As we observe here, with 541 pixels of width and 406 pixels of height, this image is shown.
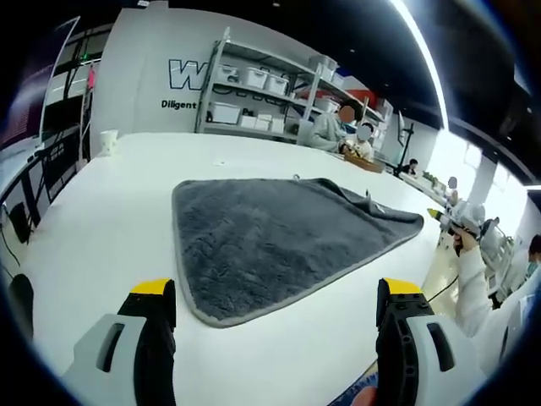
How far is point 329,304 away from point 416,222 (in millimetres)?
529

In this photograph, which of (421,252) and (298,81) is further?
(298,81)

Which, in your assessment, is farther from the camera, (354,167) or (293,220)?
(354,167)

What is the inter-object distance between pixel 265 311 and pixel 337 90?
11.218 ft

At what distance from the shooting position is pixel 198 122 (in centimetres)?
214.9

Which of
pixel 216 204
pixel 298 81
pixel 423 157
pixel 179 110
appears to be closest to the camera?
pixel 216 204

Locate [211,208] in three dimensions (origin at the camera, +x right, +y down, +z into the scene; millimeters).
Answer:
(-104, 9, 289)

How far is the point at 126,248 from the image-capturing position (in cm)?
17.0

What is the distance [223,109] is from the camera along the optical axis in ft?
6.804

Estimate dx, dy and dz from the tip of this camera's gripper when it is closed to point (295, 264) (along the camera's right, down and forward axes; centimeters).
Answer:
(3.2, 3.1, 10.5)

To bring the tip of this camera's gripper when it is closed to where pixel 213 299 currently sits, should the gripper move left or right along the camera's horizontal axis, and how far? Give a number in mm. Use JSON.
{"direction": "left", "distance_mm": 57}

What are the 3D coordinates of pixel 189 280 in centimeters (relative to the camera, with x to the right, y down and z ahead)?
(-8.8, 8.1, 16.1)

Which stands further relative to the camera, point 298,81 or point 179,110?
point 298,81

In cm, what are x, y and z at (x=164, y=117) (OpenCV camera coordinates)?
(-153.3, -120.9, 196.6)

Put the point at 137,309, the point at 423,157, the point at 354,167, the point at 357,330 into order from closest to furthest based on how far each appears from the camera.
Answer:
the point at 137,309 → the point at 357,330 → the point at 354,167 → the point at 423,157

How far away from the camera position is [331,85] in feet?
8.077

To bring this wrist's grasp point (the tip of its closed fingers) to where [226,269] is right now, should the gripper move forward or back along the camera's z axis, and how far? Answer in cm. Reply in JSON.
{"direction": "forward", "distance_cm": 6.6}

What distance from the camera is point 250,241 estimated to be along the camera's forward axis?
0.244 m

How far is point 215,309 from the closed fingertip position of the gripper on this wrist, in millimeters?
77

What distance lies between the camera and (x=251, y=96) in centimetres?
248.2

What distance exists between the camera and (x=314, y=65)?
7.510 ft

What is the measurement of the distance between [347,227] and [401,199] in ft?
2.232

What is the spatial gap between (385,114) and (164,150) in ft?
17.389

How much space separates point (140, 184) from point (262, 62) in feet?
9.076

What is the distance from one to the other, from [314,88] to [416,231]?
8.481 feet

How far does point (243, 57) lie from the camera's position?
76.37 inches

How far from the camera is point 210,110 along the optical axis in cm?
206.0
